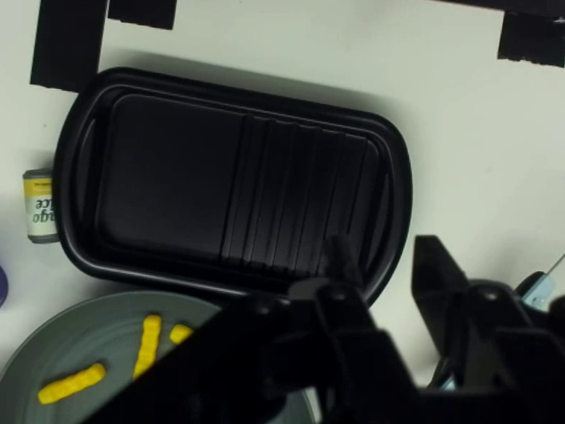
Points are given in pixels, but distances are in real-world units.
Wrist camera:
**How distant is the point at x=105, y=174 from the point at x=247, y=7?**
Approx. 16.8 cm

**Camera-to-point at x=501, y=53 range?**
Approx. 39.0 cm

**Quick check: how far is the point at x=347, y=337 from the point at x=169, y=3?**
Approx. 35.6 cm

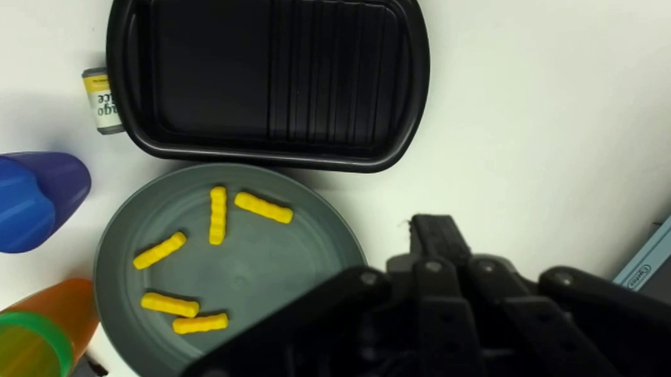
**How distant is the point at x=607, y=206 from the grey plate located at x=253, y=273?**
Approx. 34.2 cm

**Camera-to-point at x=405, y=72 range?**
Approx. 39.1 cm

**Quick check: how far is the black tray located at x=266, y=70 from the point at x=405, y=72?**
Approx. 11.9 cm

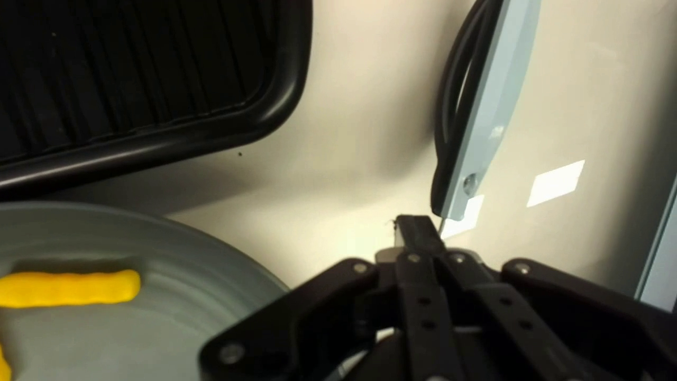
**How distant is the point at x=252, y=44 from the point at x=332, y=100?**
Approx. 4.7 cm

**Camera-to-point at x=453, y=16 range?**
Approx. 20.7 cm

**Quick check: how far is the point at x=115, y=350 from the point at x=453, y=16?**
Approx. 24.1 cm

